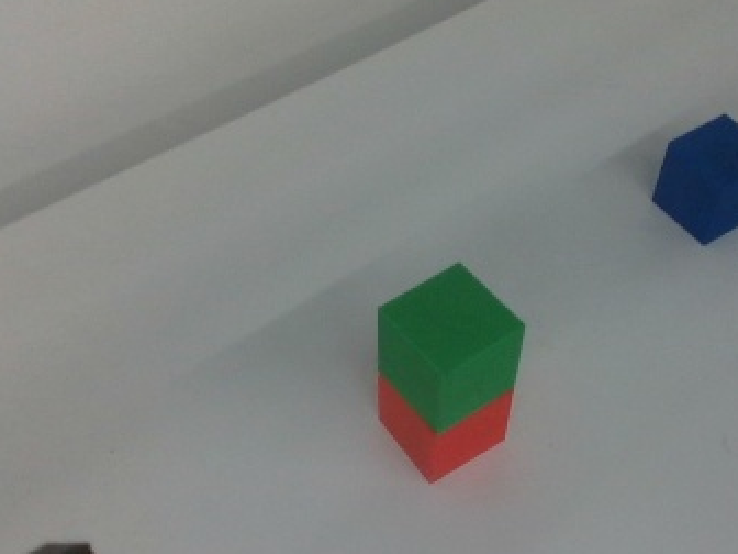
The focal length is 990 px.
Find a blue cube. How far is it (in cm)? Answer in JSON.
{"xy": [719, 163], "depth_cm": 60.5}
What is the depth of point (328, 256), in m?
0.603
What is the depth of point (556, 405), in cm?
54.4
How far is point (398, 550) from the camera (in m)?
0.490
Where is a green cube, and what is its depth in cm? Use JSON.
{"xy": [449, 330], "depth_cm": 45.2}
